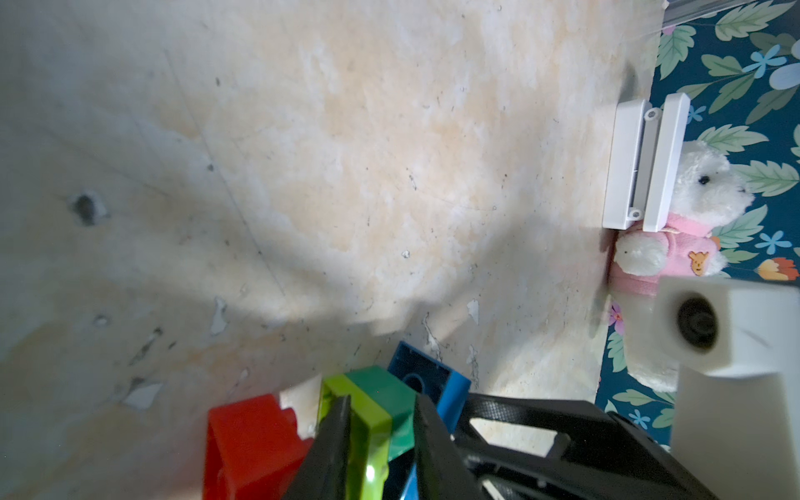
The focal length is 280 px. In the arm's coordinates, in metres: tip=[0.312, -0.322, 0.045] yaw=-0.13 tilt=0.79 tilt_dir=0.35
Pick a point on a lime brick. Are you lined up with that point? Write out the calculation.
Lime brick: at (368, 411)
Where the gripper would land, going straight down: (385, 409)
Gap right in the picture: about -0.006 m
Gap up in the picture: about 0.000 m
Picture right, in the arm's axes = (cos(yaw), sin(yaw)) = (cos(-0.13), sin(-0.13)) = (0.992, -0.130)
Picture up, in the arm's axes = (-sin(yaw), cos(yaw)) = (0.130, 0.992)
Move = gap right * picture right + gap up * picture up = -0.006 * (0.992, -0.130) + 0.000 * (0.130, 0.992) = (-0.006, 0.001) m
New position = tip + move = (0.312, -0.322) + (-0.006, 0.001) = (0.306, -0.321) m
Distance to move = sqrt((-0.006)^2 + 0.001^2) = 0.006 m
Lined up (within 0.02 m)? 0.006 < 0.02, so yes
